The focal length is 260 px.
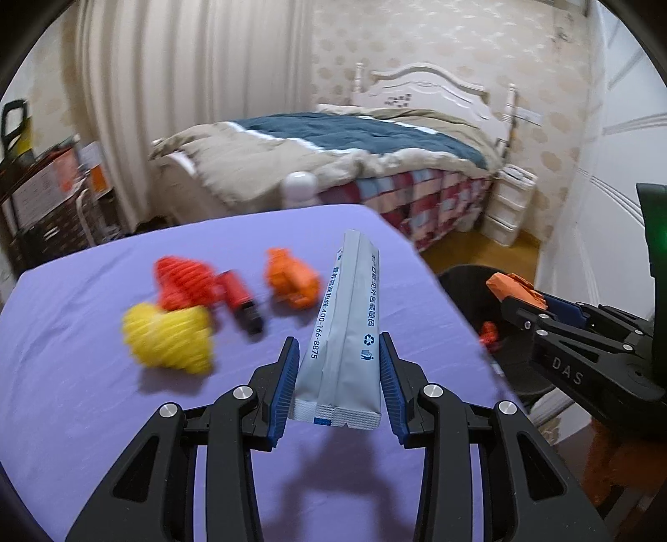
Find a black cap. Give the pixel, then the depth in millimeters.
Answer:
(249, 319), 199 millimeters

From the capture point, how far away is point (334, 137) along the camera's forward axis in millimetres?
695

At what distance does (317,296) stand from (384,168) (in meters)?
0.51

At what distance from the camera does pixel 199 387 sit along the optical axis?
0.16 m

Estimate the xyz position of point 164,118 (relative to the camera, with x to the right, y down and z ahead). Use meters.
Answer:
(-1.217, -1.140, 1.220)

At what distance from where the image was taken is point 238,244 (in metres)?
0.31

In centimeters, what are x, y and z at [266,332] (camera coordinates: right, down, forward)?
(-6.0, 4.5, 20.9)

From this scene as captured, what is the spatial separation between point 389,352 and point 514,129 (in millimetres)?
2237

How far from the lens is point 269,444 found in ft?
0.20

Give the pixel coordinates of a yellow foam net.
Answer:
(168,335)

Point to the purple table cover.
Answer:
(84, 400)

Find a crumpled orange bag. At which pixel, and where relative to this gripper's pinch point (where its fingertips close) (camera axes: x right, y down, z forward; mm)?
[291,281], offset (-38, -33, 87)

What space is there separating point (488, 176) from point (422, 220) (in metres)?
0.90

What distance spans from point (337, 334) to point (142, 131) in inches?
78.37

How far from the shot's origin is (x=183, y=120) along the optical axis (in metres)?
1.35

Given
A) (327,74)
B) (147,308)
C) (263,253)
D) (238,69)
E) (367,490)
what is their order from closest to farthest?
(367,490) < (147,308) < (263,253) < (238,69) < (327,74)

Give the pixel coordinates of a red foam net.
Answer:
(185, 284)

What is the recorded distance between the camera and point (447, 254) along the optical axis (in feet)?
4.78

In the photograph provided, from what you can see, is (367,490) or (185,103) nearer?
(367,490)

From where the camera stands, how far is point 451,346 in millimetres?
201

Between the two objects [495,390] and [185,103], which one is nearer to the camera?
[495,390]

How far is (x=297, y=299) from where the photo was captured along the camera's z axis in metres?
0.21
